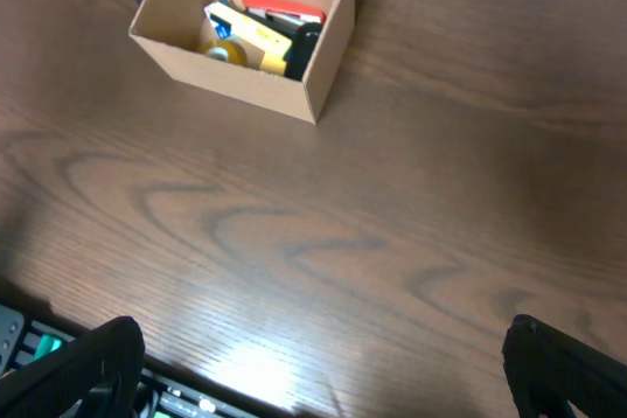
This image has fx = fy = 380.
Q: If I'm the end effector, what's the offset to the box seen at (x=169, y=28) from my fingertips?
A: Head 17.0 centimeters left, 7.7 centimeters up and 39.9 centimeters forward.
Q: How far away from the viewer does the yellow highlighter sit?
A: Around 43.5 centimeters.
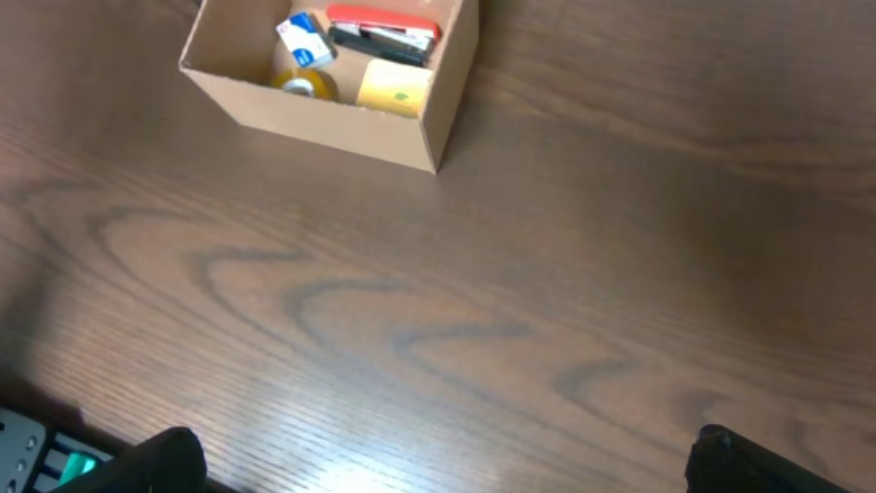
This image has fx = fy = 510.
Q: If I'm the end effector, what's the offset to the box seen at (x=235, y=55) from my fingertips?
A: Head 17.3 centimeters left, 6.6 centimeters up and 39.0 centimeters forward.
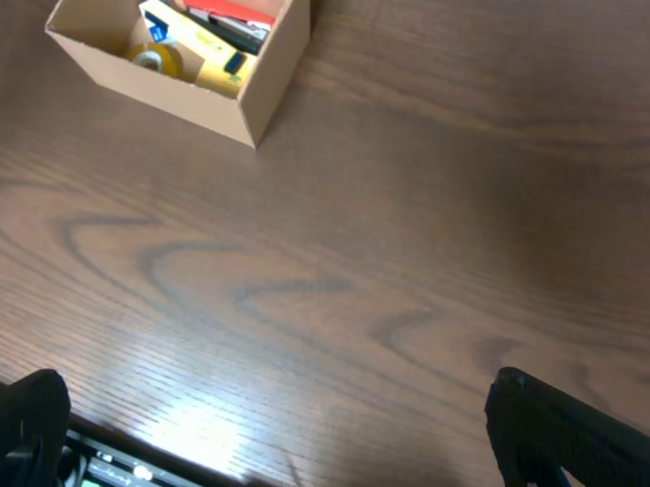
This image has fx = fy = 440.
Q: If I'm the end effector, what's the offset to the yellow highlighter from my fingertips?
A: Head 4.5 centimeters left, 5.2 centimeters up and 39.3 centimeters forward.
